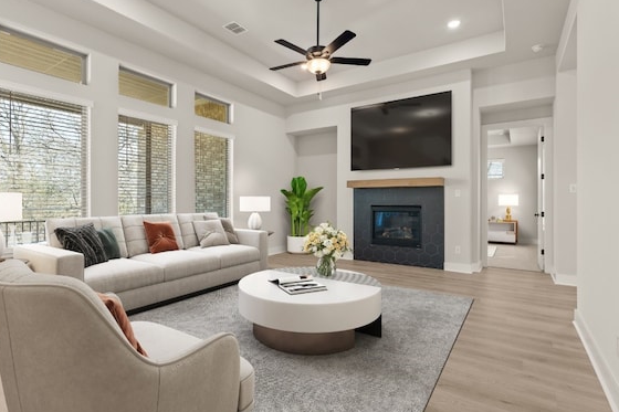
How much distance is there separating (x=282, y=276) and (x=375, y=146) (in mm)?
3855

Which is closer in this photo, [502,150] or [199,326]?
[199,326]

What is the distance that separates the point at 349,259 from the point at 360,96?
300 cm

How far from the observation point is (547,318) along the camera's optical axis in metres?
3.30

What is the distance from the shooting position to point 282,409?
1.79 m

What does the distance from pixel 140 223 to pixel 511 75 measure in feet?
18.2

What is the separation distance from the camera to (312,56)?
12.9ft

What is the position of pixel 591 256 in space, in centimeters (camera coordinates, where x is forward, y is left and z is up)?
(257, -199, -36)

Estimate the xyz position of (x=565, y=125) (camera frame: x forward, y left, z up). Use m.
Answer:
(4.67, -3.29, 1.04)

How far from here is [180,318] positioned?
3071 mm

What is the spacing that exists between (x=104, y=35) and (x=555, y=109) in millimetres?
5903

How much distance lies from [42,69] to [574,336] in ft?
18.4

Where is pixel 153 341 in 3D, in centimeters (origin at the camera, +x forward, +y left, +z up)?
(158, 72, -63)

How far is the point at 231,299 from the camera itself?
3675mm

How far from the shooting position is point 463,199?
17.9 ft

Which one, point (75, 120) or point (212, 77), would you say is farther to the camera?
point (212, 77)

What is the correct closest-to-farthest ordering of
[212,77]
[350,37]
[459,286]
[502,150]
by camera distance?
[350,37]
[459,286]
[212,77]
[502,150]

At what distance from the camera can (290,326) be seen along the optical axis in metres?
2.32

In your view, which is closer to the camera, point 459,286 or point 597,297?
point 597,297

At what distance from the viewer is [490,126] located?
579 cm

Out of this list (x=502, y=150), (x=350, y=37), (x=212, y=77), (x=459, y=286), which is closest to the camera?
(x=350, y=37)

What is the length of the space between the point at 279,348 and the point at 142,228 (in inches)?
97.0

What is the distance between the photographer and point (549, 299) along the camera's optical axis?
3922 mm
